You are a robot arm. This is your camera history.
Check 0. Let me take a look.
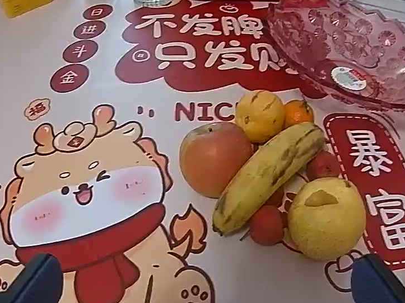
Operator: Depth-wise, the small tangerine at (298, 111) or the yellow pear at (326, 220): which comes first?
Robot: the yellow pear
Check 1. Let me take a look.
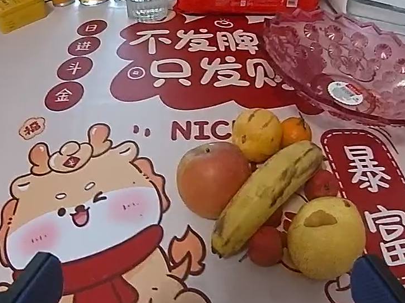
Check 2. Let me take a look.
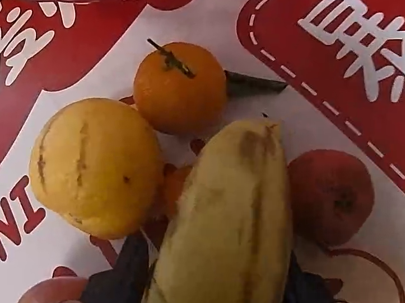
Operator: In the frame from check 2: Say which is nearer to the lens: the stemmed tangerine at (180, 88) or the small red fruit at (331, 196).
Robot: the small red fruit
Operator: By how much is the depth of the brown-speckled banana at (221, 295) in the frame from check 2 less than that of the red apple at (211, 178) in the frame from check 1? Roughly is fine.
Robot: 219 millimeters
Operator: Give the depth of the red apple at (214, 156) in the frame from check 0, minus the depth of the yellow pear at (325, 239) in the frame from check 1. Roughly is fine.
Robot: 43 millimeters
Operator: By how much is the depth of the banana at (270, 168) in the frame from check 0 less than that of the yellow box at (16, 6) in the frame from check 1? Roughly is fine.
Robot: 278 millimeters
